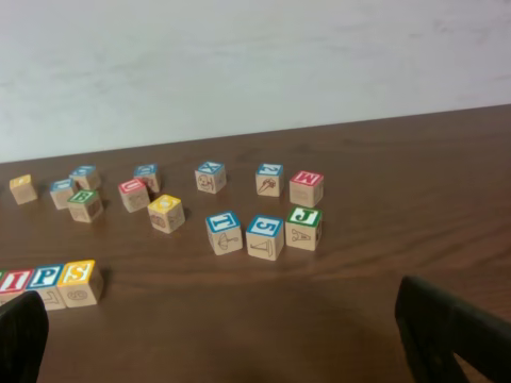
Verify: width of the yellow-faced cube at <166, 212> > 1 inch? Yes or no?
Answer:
yes
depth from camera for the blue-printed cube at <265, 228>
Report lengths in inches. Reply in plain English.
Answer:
Roughly 13.3 inches from the viewpoint.
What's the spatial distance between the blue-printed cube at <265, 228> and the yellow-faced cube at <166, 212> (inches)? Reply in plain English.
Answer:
Estimated: 4.5 inches.
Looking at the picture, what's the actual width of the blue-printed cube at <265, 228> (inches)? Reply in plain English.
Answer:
Around 1.4 inches across.
